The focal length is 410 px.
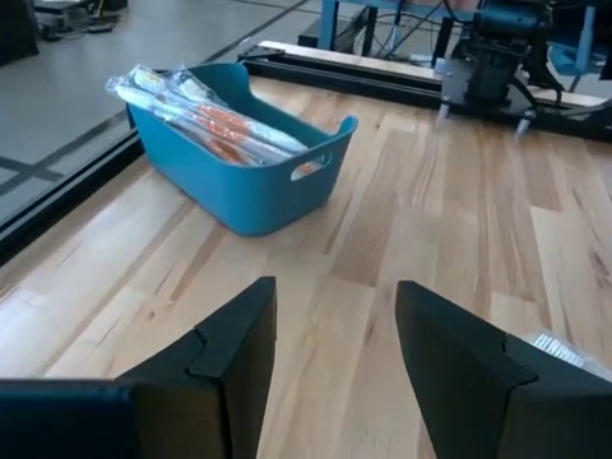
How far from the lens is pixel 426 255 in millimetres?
357

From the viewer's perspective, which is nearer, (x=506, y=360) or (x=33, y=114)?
(x=506, y=360)

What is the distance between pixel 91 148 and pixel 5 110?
28.72 inches

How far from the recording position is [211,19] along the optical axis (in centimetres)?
404.3

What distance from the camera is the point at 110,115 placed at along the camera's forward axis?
2.36 m

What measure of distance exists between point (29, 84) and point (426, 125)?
2.92m

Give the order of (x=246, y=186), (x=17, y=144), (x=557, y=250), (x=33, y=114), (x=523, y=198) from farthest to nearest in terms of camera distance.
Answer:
1. (x=33, y=114)
2. (x=17, y=144)
3. (x=523, y=198)
4. (x=557, y=250)
5. (x=246, y=186)

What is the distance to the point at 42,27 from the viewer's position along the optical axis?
3289 millimetres

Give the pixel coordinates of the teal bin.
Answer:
(247,166)

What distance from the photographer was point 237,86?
46.3cm

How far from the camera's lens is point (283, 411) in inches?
9.49

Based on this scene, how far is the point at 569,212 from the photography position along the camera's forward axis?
42.4 cm

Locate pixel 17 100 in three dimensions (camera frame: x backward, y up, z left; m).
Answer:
(-2.429, 0.774, 1.728)

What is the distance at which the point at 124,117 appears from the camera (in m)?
2.34

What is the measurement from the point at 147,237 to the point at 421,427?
25.3 cm

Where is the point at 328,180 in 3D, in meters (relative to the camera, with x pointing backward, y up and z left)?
(-0.372, 0.044, -0.020)

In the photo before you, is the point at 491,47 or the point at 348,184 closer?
the point at 348,184

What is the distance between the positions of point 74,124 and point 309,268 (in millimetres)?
2378
